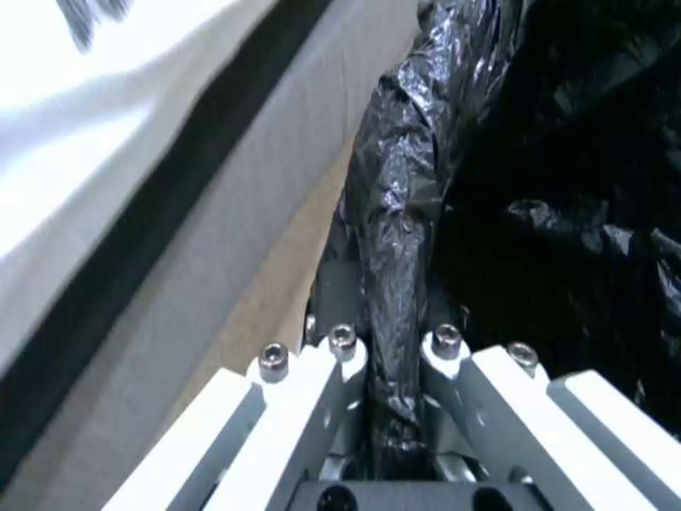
[request] What's nearer the camera in this picture, the black bag at x=397, y=234 or the spot at pixel x=63, y=52?
[reply] the black bag at x=397, y=234
[request] What's nearer the camera in this picture, the spot at pixel x=385, y=221 or the spot at pixel x=66, y=405?
[reply] the spot at pixel x=385, y=221
[request] What's nearer the camera in this picture, the spot at pixel x=281, y=119 or the spot at pixel x=36, y=201?
[reply] the spot at pixel x=36, y=201
[request] What's nearer the camera in this picture, the spot at pixel x=54, y=279 or the spot at pixel x=377, y=341?
[reply] the spot at pixel x=377, y=341
